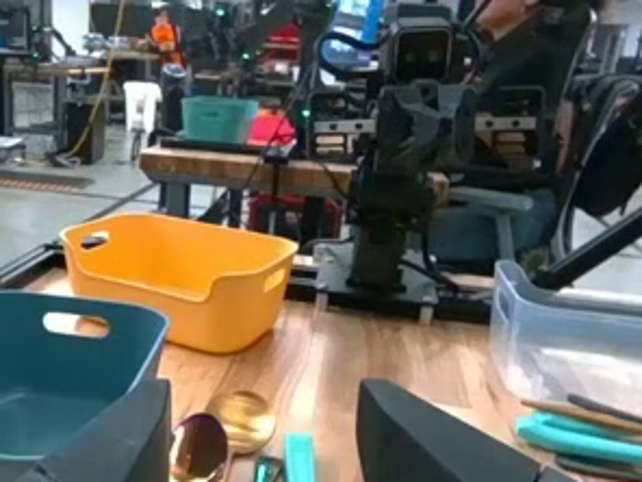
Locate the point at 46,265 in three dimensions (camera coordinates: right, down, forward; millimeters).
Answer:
(-311, 28, 760)

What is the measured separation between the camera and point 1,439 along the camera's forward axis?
0.420 meters

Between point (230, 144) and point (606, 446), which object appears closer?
point (606, 446)

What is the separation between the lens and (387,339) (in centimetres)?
69.1

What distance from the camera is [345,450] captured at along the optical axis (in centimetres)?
48.0

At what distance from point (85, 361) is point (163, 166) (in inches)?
55.95

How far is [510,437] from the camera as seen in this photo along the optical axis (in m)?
0.531

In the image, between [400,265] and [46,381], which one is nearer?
[46,381]

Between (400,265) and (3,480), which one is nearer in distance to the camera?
(3,480)

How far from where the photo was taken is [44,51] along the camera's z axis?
5.176 metres

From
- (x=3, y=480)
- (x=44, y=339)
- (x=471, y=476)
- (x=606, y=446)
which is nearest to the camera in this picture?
(x=471, y=476)

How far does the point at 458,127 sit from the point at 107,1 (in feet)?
17.412

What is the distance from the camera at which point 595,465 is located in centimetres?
51.0

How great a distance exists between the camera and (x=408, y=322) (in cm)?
74.7

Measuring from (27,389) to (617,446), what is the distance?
0.417 metres

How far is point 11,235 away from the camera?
12.111 feet

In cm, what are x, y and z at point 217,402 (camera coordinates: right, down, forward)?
(-7.1, 11.1, 47.4)

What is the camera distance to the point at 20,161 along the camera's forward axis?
5518mm

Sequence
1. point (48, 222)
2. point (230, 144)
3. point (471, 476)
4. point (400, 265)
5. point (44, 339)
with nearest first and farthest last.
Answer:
point (471, 476)
point (44, 339)
point (400, 265)
point (230, 144)
point (48, 222)

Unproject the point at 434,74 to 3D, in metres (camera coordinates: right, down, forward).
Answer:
(0.090, -0.136, 0.613)

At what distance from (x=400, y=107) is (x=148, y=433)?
51.5 centimetres

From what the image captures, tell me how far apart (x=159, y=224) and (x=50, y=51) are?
5.068 meters

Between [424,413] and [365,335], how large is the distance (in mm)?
609
